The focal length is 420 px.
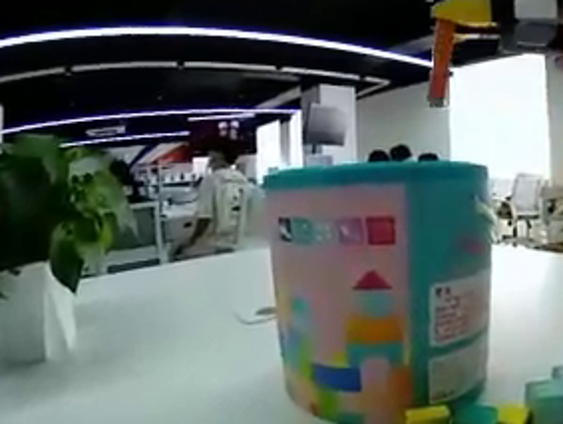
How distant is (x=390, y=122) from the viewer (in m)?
6.34

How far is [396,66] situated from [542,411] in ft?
21.26

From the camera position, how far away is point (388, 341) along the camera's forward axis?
0.927ft

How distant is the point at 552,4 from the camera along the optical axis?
24.2cm

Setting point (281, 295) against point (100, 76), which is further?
point (100, 76)

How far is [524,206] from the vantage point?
403.2 centimetres

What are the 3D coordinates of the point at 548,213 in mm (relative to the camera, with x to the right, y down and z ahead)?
(2860, -44, 3902)

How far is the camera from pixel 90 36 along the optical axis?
432.4 cm

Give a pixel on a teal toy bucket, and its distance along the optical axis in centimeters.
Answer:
[378, 293], 28.1 centimeters

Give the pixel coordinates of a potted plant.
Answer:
(12, 251)

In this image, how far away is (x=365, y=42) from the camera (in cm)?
523.9

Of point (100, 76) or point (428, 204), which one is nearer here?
point (428, 204)

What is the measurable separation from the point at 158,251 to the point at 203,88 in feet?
15.12

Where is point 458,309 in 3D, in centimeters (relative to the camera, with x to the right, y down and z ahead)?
(12.9, 7.1, 28.2)

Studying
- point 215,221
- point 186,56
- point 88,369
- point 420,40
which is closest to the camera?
point 88,369

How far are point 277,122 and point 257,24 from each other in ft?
7.30

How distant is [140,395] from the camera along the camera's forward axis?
15.35 inches

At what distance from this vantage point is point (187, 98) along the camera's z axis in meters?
7.02

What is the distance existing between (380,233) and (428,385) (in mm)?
123
